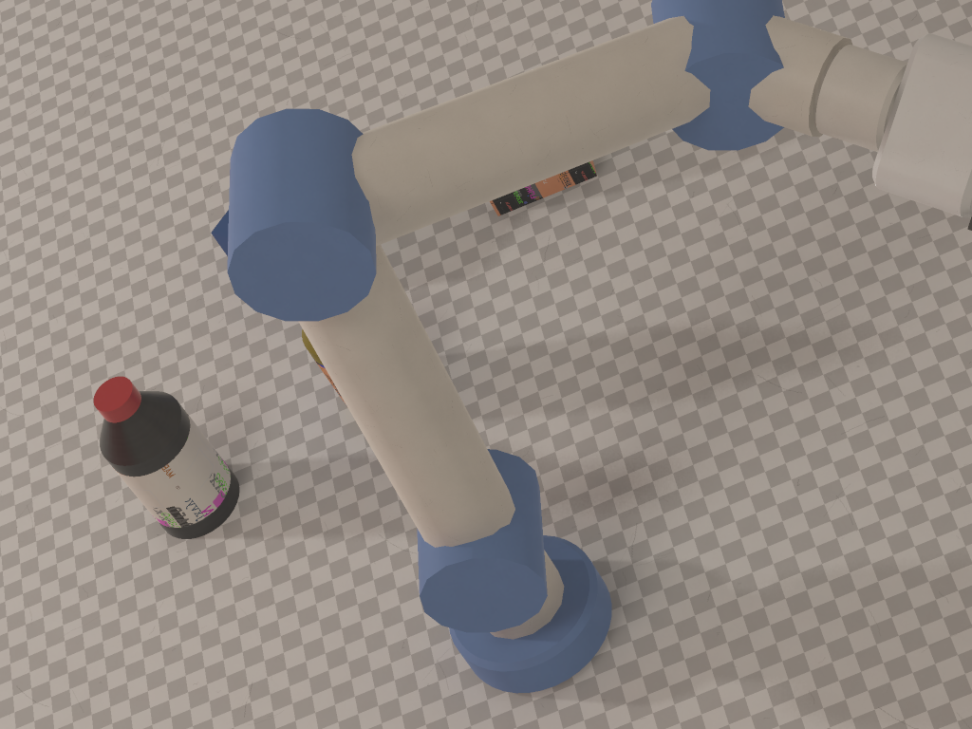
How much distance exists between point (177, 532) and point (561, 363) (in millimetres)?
299

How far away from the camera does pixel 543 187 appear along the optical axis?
197.4cm

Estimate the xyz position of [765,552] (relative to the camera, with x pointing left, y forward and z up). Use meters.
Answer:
(-0.178, 1.709, -0.120)

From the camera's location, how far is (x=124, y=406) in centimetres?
182.4

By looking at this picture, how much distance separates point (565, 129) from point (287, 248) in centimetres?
18.5

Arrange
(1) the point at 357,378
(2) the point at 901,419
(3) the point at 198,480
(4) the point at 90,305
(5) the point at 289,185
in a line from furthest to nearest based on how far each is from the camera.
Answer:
(4) the point at 90,305 > (3) the point at 198,480 > (2) the point at 901,419 > (1) the point at 357,378 > (5) the point at 289,185

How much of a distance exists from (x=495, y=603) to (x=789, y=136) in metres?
0.469

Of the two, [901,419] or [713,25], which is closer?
[713,25]

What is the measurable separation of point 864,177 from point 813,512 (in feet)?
0.925

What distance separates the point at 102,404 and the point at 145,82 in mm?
497

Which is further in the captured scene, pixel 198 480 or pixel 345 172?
pixel 198 480

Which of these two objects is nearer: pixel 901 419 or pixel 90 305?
pixel 901 419

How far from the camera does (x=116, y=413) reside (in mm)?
1825

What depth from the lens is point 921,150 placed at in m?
1.499

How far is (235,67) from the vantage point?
221.6 cm

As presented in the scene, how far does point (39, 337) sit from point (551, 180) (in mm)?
436

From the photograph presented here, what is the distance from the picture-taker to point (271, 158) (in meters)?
1.420

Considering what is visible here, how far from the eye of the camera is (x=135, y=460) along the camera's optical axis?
1.841 meters

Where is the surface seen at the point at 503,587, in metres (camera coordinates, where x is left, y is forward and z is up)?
(-0.011, 1.634, -0.136)

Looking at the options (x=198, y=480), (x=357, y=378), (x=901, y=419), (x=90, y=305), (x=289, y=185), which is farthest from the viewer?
(x=90, y=305)

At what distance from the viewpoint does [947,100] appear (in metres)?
1.492

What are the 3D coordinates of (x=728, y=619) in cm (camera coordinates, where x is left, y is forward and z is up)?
(-15.3, 168.8, -16.1)

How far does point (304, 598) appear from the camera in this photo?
183.3 cm
